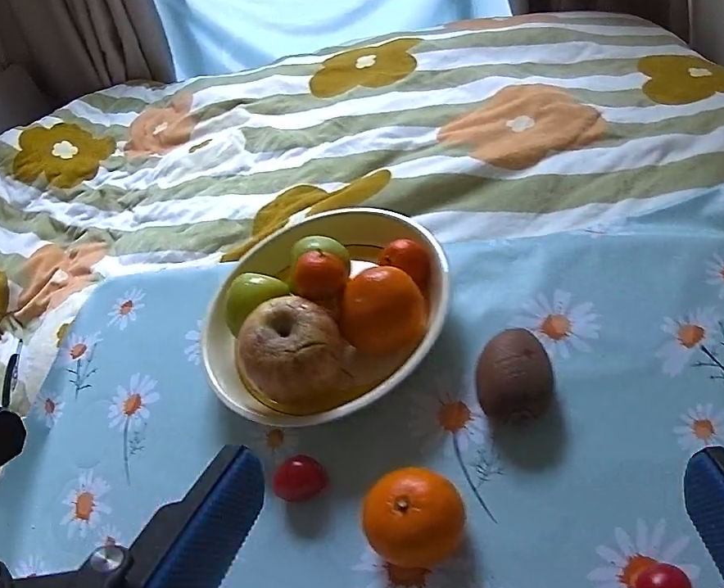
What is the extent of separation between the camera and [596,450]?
27.1 cm

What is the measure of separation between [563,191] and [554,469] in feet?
1.701

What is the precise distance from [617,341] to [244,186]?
2.598ft

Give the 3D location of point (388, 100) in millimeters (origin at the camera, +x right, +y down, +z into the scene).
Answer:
(42, -398, 985)

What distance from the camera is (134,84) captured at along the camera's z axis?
1478mm

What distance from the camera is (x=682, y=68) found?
0.805m

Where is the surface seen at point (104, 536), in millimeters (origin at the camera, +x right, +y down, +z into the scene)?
(-221, 188, 337)

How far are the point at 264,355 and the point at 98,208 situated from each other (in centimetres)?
101.2

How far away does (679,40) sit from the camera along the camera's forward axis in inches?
36.63

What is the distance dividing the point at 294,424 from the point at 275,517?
6.8cm

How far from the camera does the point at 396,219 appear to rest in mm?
408

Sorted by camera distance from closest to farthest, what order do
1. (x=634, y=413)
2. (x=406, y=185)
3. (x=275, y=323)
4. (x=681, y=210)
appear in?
(x=634, y=413), (x=275, y=323), (x=681, y=210), (x=406, y=185)

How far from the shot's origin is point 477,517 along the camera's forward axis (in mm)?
271

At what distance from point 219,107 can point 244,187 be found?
1.229 feet

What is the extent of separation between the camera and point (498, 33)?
1.047m

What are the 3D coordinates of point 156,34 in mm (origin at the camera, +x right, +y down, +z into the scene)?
(-747, -866, 1456)

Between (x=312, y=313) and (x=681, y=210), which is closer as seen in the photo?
(x=312, y=313)

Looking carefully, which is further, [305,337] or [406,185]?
[406,185]

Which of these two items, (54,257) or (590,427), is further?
(54,257)

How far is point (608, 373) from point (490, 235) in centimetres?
39.7

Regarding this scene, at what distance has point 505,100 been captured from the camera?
2.858ft

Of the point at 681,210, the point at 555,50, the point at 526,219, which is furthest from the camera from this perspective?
the point at 555,50

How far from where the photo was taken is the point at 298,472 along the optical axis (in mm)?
299
